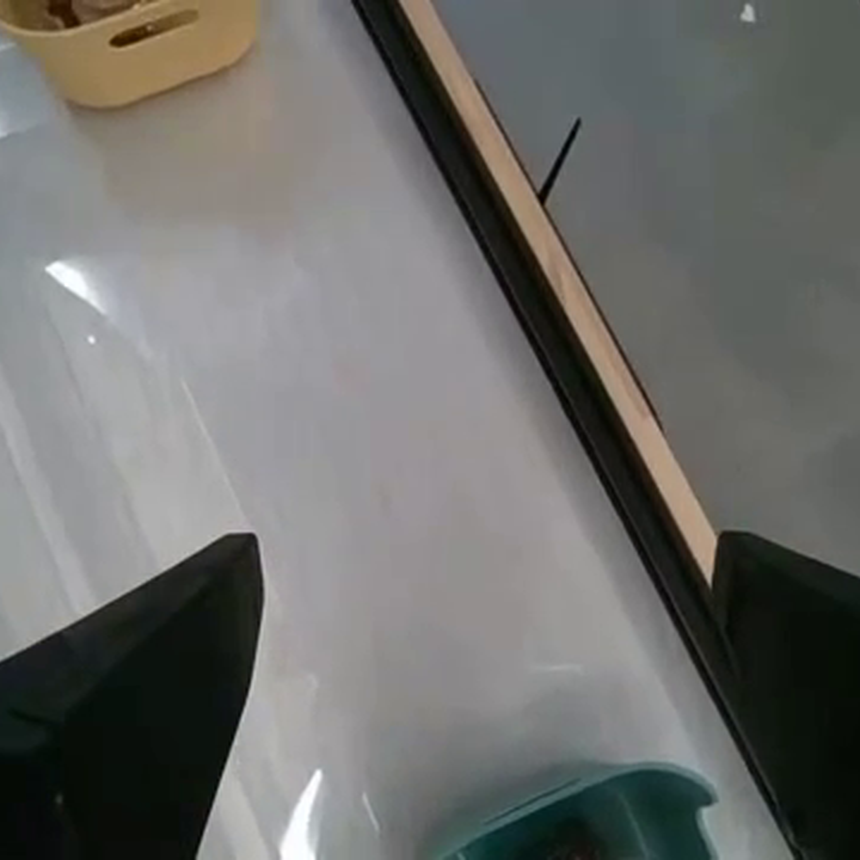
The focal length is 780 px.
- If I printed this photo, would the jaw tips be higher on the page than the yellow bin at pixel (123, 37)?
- No.
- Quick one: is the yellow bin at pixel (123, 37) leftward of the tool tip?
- Yes.
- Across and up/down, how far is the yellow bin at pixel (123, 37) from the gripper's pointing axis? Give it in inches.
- 6 in left and 4 in up.
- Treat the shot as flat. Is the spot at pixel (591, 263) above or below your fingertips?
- Above.
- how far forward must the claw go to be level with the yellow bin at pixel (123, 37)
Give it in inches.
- 14 in.
